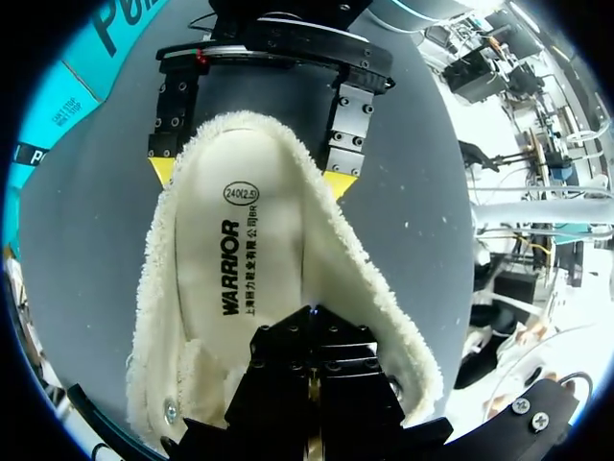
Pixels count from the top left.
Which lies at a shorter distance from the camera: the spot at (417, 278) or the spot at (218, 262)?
The spot at (218, 262), I think.
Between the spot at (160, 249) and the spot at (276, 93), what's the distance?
About 13.2 centimeters, straight-line.
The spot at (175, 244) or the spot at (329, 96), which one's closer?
the spot at (175, 244)
